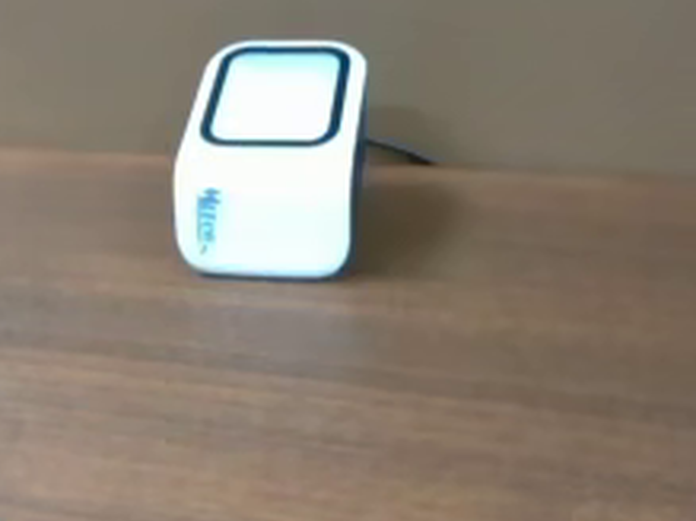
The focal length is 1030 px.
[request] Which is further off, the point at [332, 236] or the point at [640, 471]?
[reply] The point at [332, 236]
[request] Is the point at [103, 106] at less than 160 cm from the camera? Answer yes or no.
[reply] Yes
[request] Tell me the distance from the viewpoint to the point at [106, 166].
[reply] Roughly 65.9 cm
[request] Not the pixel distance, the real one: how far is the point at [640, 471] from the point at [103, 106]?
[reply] Roughly 42.8 cm
